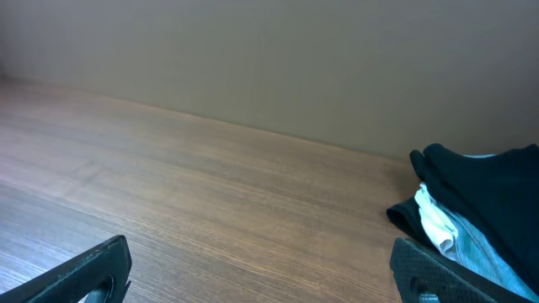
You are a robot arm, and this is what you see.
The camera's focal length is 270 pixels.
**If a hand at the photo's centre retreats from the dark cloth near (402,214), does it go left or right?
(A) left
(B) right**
A

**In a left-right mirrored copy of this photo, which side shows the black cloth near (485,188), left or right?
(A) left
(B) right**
A

